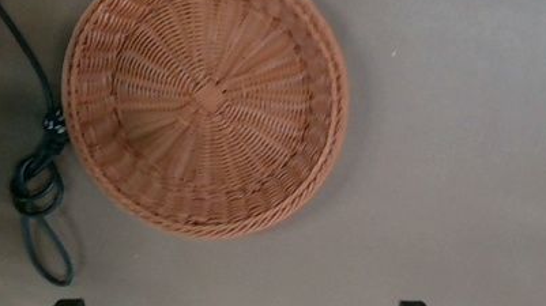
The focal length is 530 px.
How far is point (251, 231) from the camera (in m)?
0.566
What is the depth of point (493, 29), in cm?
55.2
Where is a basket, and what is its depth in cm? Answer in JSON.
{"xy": [207, 82], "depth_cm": 56.9}
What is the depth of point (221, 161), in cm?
59.0
